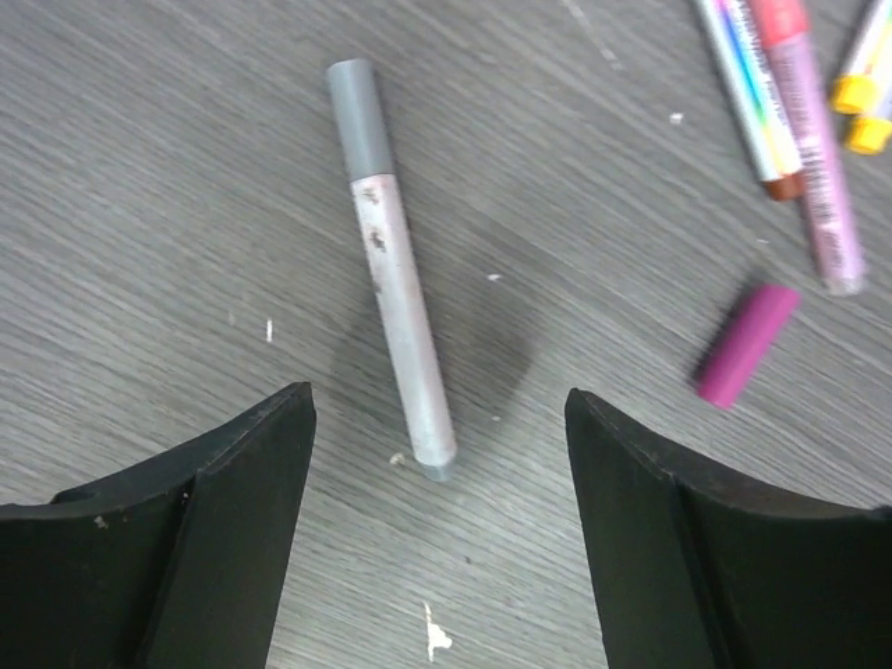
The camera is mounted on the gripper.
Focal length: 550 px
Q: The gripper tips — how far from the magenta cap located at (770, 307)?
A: 4.2 inches.
